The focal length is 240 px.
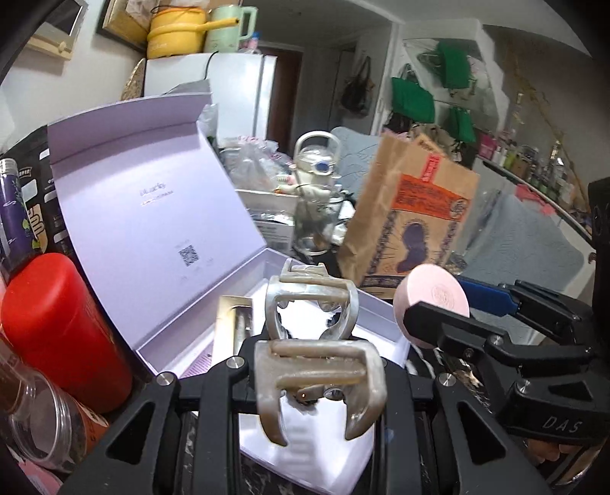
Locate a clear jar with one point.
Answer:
(42, 419)

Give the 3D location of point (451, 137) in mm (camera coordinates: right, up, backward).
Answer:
(1509, 1225, -1799)

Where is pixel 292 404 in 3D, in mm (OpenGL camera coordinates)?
(-12, -151, -206)

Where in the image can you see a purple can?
(13, 213)

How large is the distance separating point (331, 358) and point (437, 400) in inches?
1.71

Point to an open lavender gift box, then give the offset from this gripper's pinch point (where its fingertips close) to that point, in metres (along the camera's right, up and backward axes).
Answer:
[160, 213], offset (-0.155, 0.083, -0.087)

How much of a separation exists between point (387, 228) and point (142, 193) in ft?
0.954

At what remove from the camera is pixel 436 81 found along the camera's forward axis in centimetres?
145.9

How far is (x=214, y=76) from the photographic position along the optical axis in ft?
2.024

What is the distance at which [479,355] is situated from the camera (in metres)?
0.069

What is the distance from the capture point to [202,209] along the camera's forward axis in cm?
25.9

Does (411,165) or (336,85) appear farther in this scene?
(336,85)

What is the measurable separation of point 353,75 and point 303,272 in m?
2.427

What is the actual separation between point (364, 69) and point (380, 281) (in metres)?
2.236

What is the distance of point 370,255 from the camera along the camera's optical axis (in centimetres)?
29.6

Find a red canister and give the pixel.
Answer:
(65, 335)

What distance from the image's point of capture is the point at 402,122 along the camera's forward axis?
1578mm

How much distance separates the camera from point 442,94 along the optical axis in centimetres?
156.1

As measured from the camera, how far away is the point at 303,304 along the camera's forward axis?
1.053 ft

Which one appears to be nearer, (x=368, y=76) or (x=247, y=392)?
(x=247, y=392)

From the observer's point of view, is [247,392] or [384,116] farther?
[384,116]
